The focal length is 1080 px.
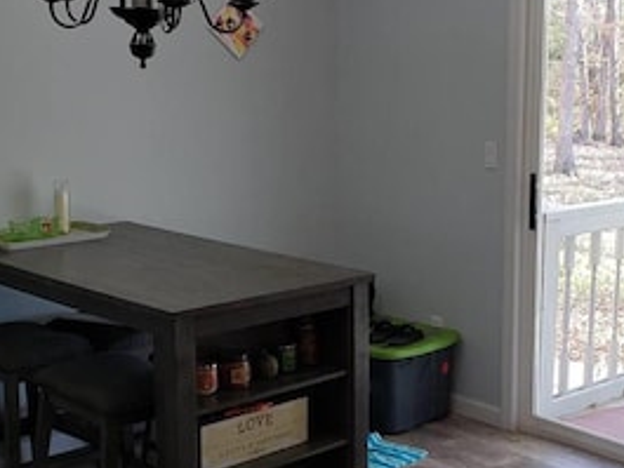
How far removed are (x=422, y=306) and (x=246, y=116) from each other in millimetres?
1163

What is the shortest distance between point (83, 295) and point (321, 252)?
2010 millimetres

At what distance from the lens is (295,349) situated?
348cm

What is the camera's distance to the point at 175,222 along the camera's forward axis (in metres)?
4.70

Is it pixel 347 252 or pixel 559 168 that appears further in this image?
pixel 347 252

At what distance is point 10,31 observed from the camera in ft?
13.5

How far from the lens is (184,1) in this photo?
250cm

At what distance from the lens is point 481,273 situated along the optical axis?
4.60 m

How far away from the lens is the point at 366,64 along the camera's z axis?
4996 mm

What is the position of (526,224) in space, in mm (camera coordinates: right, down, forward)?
(884, -38, 4413)

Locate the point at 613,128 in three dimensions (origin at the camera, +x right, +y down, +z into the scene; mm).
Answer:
(1193, -420, 4191)

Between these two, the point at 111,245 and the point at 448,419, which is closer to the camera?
the point at 111,245

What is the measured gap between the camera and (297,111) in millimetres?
5026

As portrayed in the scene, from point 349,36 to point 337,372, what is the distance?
2107mm

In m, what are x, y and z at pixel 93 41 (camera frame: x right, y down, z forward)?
(-0.84, -0.75, 4.32)

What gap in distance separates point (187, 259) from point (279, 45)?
151 cm

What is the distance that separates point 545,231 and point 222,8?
66.1 inches

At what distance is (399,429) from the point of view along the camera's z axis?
4.57 meters

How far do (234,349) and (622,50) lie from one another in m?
1.93

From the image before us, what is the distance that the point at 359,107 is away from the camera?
5068mm
